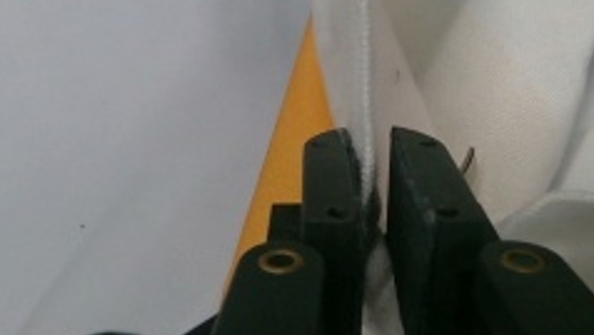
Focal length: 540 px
> Who's closer to the camera, the point at <512, 311> or the point at <250, 161>?
[a] the point at <512, 311>
[b] the point at <250, 161>
a
> The point at <275, 88> is how far from the camera?
[a] 0.194 m
[b] 0.338 m
[c] 0.590 m
a
> For this photo, is the point at <338, 271> or the point at <143, 208> closer to the camera?
[a] the point at <143, 208>
[b] the point at <338, 271>
b
> I need to know which is nearer the camera, the point at <23, 226> or the point at <265, 271>.
[a] the point at <23, 226>
[b] the point at <265, 271>
b
